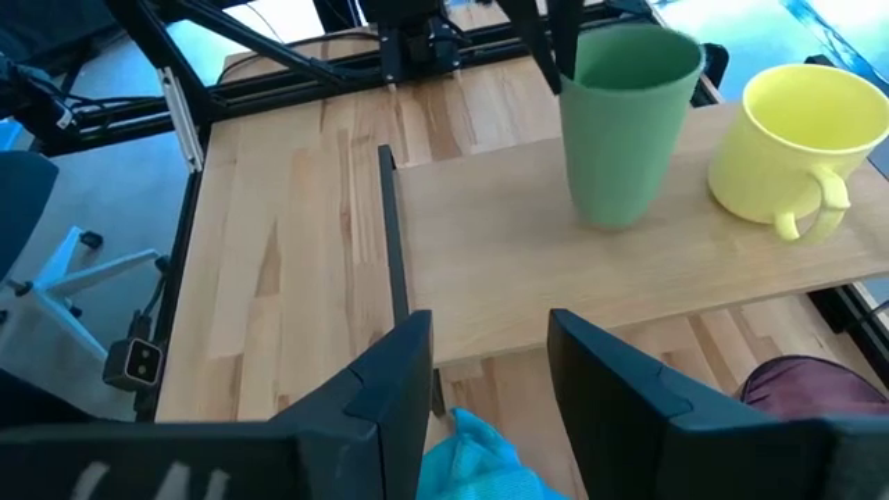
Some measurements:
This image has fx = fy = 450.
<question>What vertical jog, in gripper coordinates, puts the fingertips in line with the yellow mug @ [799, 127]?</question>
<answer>The gripper should go 2.5 centimeters up.</answer>
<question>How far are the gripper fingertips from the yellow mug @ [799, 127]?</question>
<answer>36.1 centimeters from the fingertips.</answer>
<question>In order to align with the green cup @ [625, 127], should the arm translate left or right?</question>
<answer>I'm going with right.</answer>
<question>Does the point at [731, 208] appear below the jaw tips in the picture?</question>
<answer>No.</answer>
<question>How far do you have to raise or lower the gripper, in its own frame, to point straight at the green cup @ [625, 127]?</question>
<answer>It's 3.0 centimeters up in the gripper's frame.</answer>
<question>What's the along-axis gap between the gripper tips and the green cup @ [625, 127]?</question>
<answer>18.7 centimeters forward.</answer>
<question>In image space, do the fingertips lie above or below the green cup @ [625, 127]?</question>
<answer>The fingertips appear below the green cup @ [625, 127] in the photo.</answer>
